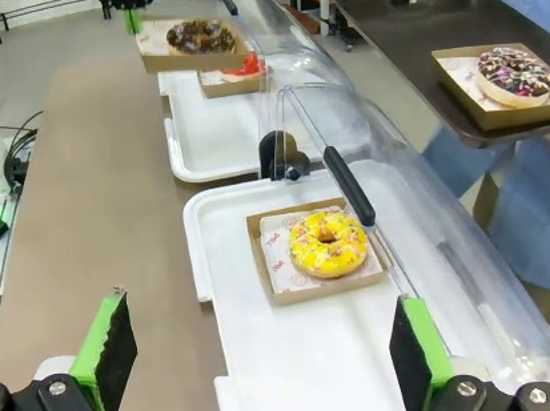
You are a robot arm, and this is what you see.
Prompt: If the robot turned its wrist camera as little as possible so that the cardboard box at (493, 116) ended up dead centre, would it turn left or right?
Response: Right.

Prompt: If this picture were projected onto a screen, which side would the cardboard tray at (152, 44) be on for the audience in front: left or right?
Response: Left.

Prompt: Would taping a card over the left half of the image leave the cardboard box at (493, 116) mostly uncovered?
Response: Yes.

